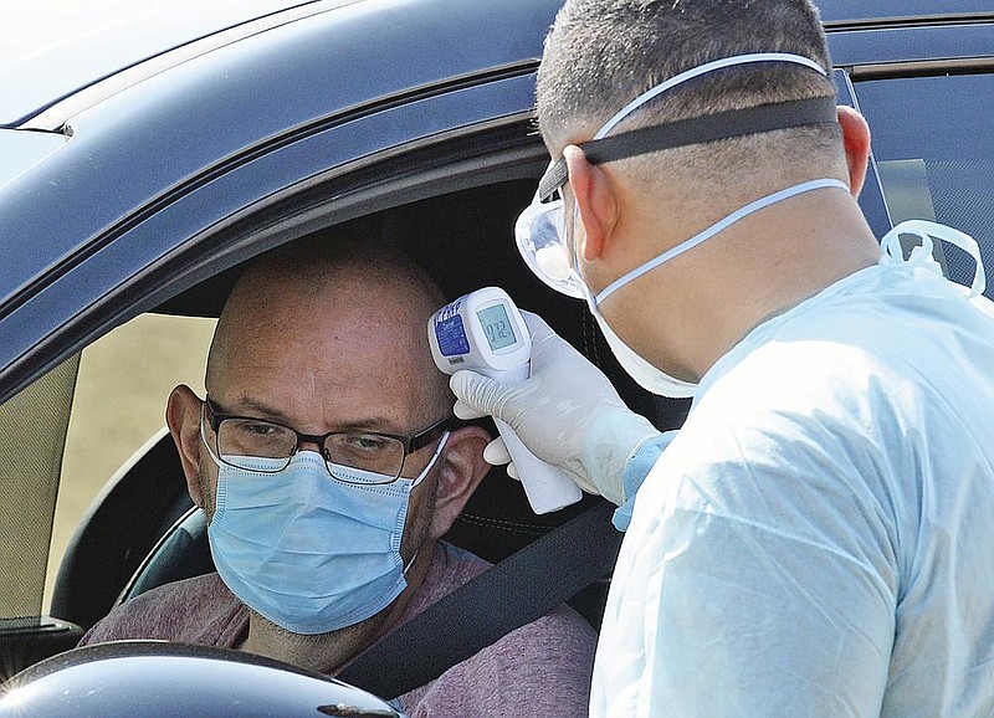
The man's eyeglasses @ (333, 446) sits 134 centimeters from the camera.
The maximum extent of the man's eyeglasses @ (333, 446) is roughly 15 centimeters.
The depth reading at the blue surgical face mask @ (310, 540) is 129 centimeters.
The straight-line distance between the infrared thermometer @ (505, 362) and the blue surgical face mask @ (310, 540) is 16 centimeters.
